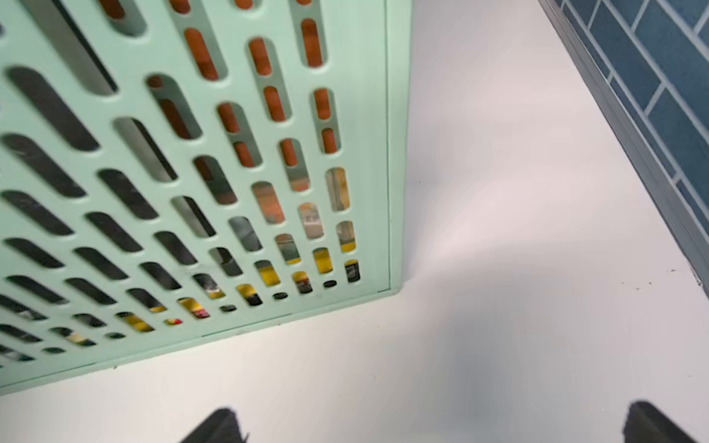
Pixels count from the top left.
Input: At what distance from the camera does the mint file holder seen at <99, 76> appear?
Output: approx. 4.1 in
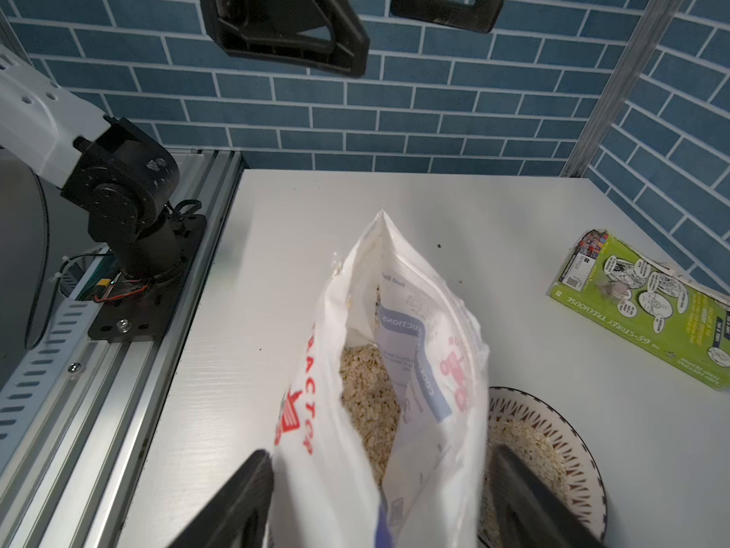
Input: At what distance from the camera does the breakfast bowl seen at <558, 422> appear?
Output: approx. 9.7 in
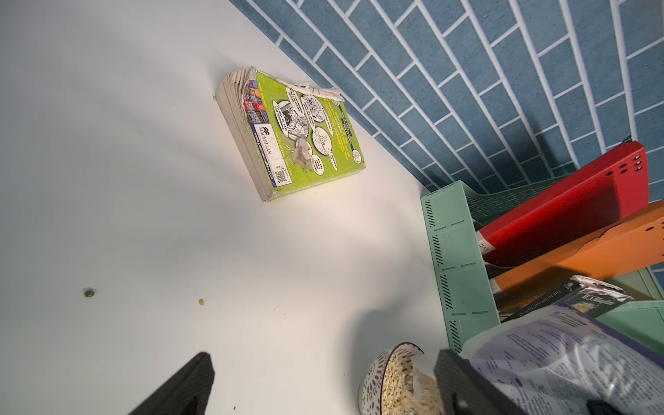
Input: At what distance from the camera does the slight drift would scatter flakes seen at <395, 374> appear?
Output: approx. 9.6 in
